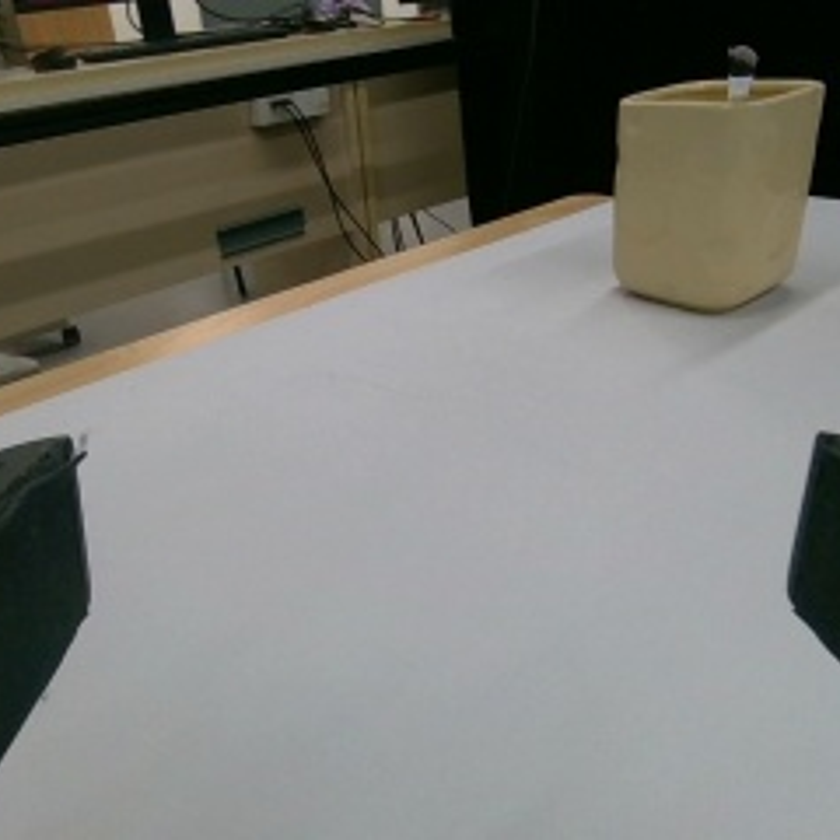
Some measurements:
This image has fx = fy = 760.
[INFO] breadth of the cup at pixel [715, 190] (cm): 9.9
